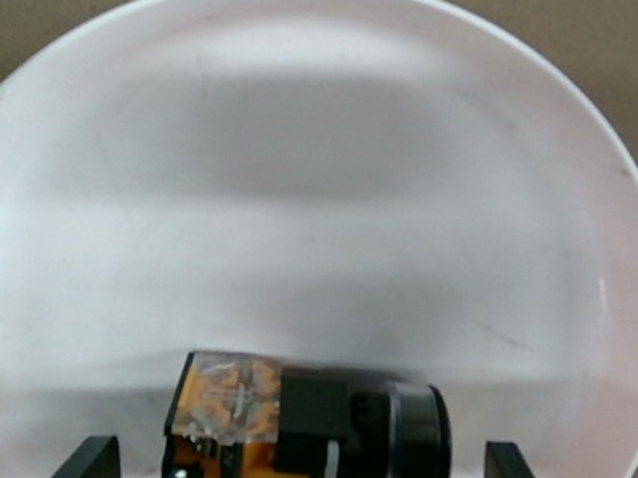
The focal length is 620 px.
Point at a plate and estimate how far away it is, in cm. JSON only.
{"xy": [310, 167], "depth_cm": 15.2}
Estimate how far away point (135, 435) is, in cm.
17.1
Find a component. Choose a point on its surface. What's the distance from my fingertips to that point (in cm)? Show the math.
Where the fingertips would meet: at (307, 456), depth ≈ 16.4 cm
Component: at (303, 445), depth ≈ 13.8 cm
Forward = object depth - fingertip depth = 13.8 - 16.4 = -2.6 cm
Right of the fingertips ≈ 0.1 cm
Down from the fingertips ≈ -1.2 cm
Distance = √(forward² + right² + down²) = √((-2.6)² + 0.1² + (-1.2)²) = 2.9 cm
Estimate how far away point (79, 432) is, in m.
0.169
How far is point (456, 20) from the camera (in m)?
0.127
